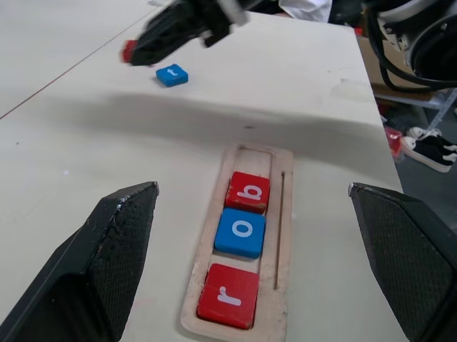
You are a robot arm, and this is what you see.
How wide do my fingers need to spread to hold the blue block at (172, 75), in cm?
3.8cm.
What's the camera depth reading for the blue block at (172, 75), in cm?
34.4cm.
